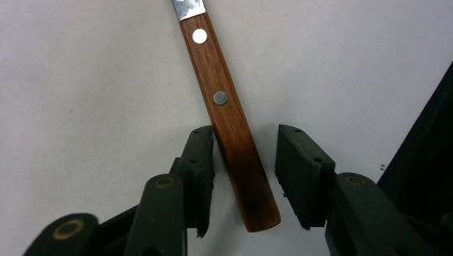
### If paint floods the photo upward from the bottom, does the wooden handle stay clear of it longer than the metal rivet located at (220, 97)? Answer in JSON.
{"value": "no"}

### Taking image rows numbered from the bottom, is the row of the metal rivet minus the row of the wooden handle positive or negative? Answer in JSON.
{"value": "positive"}

